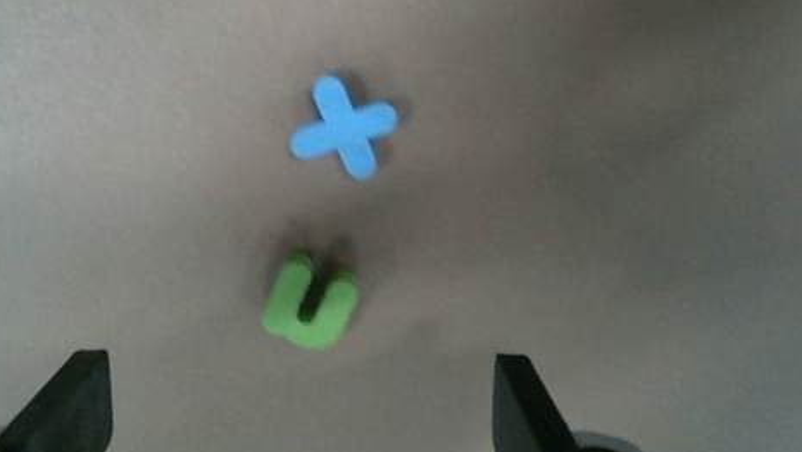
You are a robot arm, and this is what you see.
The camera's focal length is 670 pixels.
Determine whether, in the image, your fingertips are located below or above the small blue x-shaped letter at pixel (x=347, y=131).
below
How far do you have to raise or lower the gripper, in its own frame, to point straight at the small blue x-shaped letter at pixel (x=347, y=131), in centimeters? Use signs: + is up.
6.3
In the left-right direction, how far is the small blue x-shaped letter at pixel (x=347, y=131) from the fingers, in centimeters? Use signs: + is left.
-1.1
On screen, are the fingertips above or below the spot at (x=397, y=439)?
above
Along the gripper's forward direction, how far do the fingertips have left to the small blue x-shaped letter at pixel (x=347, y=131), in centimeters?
2.5
